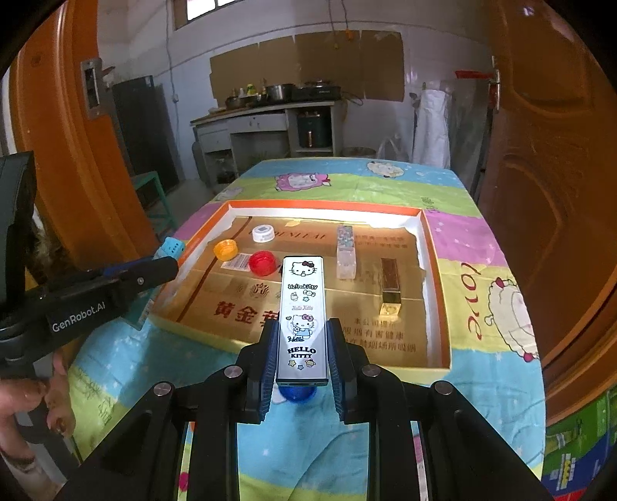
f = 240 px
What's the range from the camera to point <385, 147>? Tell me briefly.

1160 millimetres from the camera.

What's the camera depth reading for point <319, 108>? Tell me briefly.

Point <319, 108> sits about 1440 millimetres away.

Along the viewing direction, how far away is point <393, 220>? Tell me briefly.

It's 312 millimetres away.

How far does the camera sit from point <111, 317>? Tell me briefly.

The depth is 85 millimetres.

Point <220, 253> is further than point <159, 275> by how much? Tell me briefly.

It's 138 millimetres deeper.

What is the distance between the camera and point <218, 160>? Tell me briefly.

Looks like 1908 millimetres.

